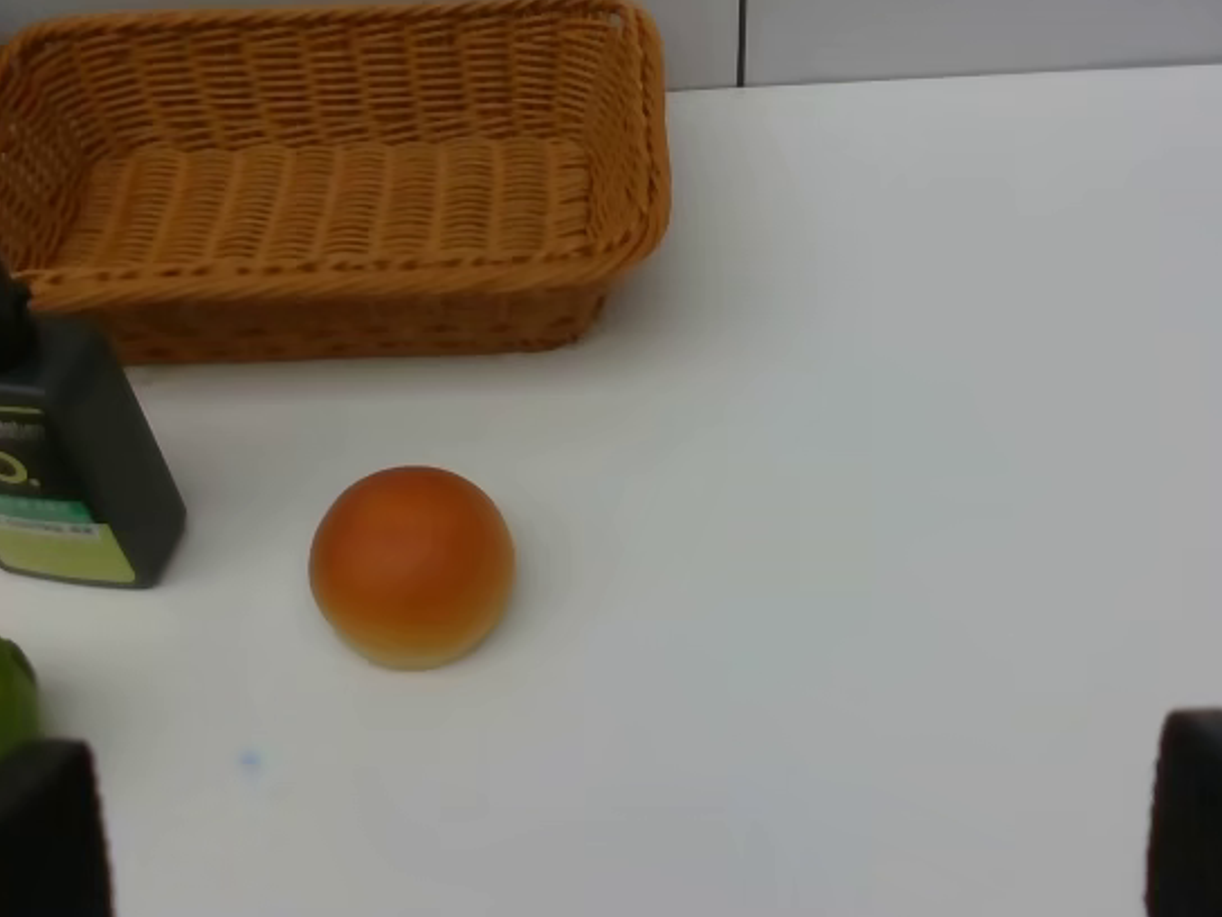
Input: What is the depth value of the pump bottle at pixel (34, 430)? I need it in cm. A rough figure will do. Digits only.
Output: 41
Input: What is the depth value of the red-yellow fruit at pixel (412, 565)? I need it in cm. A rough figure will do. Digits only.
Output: 42
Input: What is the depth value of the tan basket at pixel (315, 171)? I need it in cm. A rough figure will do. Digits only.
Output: 63
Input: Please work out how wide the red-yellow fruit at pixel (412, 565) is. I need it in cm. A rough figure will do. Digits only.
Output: 7
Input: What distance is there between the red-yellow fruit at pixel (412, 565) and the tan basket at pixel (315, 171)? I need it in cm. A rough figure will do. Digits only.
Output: 28
